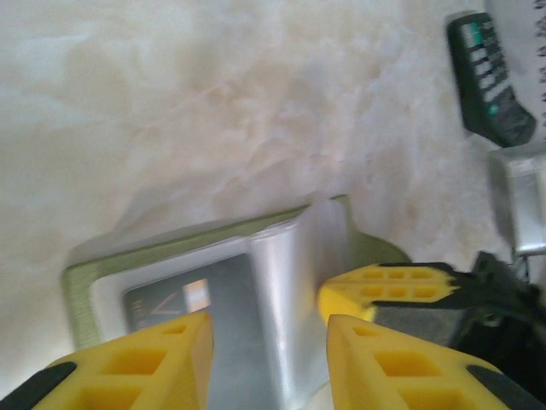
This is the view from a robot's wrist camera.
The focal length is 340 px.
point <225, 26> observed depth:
15.4 cm.
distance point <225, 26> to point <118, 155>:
8.0 cm.
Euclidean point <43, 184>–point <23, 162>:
0.8 cm.
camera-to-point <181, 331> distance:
8.0 cm.
